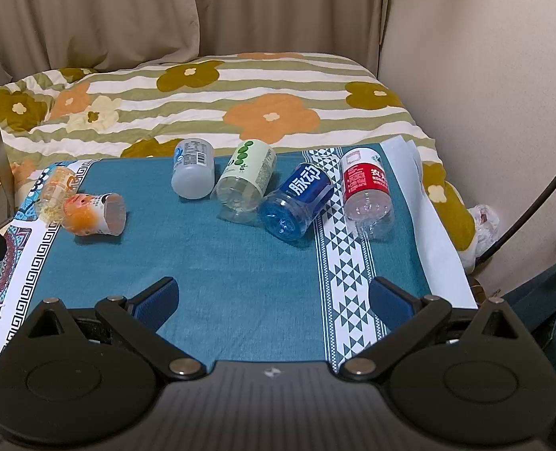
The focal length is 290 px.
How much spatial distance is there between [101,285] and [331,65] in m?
1.212

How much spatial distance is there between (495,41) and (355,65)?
745 millimetres

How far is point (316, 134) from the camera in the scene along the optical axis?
32.21 inches

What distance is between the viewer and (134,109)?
3.066ft

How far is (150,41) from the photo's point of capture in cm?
114.3

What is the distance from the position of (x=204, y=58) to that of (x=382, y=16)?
0.867m

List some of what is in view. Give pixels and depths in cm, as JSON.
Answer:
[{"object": "blue cup", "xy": [298, 204], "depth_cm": 33.6}]

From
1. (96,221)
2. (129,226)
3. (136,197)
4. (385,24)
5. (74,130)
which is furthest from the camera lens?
(385,24)

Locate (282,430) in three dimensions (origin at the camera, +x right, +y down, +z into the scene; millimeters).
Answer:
(1, 35, 42)

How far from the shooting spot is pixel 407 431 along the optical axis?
0.039 m

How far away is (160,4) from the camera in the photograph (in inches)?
39.06

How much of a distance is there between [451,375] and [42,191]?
1.649 ft

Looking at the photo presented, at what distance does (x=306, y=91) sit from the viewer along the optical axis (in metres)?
0.971

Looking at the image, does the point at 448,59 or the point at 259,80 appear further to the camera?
the point at 259,80

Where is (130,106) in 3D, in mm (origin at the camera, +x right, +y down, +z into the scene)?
(-552, -440, 950)

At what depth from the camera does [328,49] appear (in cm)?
133.6

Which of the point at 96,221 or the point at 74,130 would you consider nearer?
the point at 96,221

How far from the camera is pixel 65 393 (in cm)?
4.0
